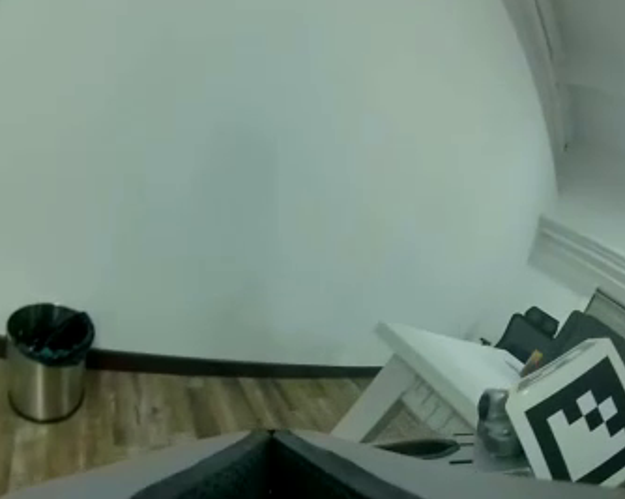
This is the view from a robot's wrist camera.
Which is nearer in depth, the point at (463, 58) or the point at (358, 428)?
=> The point at (358, 428).
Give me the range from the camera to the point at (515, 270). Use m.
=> 2.95 m.
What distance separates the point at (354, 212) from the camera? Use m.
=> 1.24 m.
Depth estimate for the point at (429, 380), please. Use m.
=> 0.35 m.
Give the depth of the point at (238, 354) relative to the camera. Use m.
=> 1.20 m.
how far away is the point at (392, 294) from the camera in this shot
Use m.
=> 1.68 m.
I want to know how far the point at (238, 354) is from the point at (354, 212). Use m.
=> 0.83 m.
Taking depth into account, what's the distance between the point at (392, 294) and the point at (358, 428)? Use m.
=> 1.32 m.
